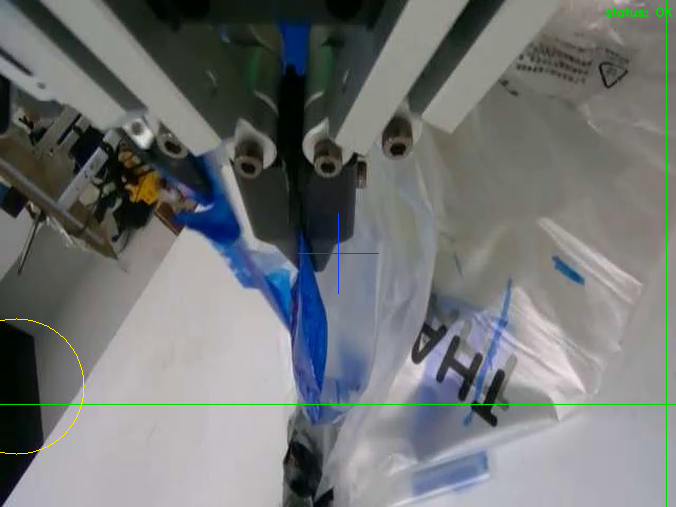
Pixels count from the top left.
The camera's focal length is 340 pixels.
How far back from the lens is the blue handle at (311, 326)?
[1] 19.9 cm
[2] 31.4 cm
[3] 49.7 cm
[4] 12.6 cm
4
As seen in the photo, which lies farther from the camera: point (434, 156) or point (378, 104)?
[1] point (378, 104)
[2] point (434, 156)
2
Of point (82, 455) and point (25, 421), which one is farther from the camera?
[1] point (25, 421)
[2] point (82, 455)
1
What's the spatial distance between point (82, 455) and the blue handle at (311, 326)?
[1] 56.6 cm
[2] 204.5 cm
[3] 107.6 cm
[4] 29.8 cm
1
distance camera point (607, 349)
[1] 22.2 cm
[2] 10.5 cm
1
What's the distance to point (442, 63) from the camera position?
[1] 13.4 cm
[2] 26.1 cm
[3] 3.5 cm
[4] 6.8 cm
4
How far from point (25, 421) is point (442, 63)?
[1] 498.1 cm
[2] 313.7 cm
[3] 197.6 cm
1
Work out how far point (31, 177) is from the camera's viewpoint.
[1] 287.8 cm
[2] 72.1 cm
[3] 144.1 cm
3
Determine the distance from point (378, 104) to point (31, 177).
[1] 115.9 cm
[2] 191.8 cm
2
